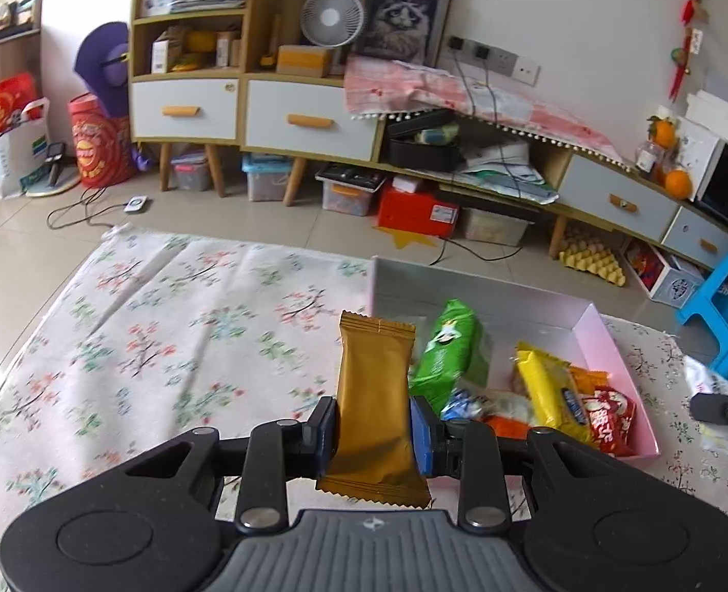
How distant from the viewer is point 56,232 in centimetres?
88.8

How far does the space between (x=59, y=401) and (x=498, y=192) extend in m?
1.033

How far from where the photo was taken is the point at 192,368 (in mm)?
270

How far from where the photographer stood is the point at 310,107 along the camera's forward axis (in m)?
0.902

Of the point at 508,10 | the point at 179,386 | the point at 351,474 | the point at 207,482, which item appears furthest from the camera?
the point at 508,10

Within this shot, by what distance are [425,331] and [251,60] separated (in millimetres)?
924

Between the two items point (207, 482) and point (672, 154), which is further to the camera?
point (672, 154)

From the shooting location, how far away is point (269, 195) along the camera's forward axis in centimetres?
112.2

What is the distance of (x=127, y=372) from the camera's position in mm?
254

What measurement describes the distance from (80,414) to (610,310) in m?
1.251

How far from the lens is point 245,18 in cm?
74.7

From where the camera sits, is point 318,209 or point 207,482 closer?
point 207,482

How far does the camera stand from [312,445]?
3.70 inches

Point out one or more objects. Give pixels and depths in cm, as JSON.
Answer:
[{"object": "gold snack packet", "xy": [373, 379], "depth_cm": 14.4}, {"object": "floral cloth", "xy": [170, 328], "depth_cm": 29.6}, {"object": "pink box", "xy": [600, 347], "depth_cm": 33.6}]

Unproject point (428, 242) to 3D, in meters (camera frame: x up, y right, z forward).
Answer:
(0.155, 0.186, 1.084)

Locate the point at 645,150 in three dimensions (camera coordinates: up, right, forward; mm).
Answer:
(473, 873, 889)

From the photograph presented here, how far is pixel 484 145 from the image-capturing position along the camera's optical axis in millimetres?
1013

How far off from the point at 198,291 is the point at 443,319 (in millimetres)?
221
